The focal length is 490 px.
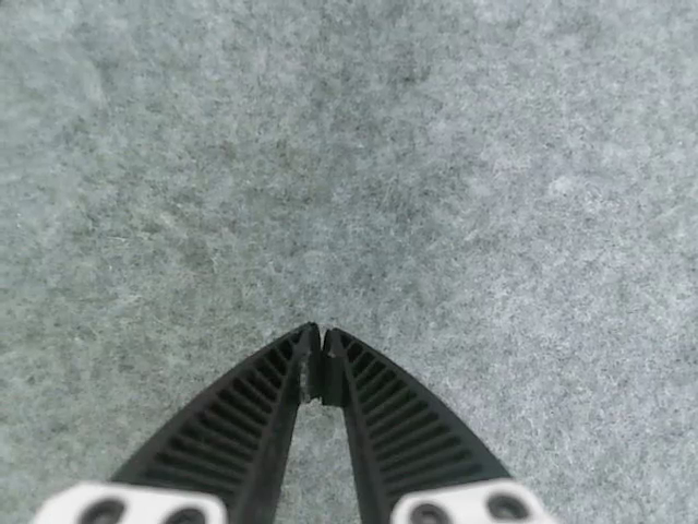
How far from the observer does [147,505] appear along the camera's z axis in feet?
0.235

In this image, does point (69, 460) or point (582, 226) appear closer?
point (69, 460)

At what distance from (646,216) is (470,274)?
0.071 metres

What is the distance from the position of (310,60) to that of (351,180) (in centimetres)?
4.3

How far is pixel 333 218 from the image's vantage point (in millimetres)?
165

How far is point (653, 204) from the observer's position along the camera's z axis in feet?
0.599

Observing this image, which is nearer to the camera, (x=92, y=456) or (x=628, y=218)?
(x=92, y=456)

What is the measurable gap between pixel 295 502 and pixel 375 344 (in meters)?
0.055

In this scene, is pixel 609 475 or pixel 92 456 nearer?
pixel 92 456

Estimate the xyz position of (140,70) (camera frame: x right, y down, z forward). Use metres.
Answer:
(-0.071, -0.062, 0.159)

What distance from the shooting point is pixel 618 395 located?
0.575 feet

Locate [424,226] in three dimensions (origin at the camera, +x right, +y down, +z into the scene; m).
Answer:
(0.022, -0.013, 0.169)

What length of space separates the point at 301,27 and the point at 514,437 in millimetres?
157

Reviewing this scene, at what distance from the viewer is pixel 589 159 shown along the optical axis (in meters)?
0.180

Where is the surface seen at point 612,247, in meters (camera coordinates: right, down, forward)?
(0.091, -0.006, 0.179)

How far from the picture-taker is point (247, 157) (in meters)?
0.162

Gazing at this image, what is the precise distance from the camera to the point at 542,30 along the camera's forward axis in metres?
0.181

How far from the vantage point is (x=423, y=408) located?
10.0 cm

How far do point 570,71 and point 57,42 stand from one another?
17.5cm

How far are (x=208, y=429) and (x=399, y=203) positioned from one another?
0.329 ft

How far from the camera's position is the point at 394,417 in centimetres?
9.9
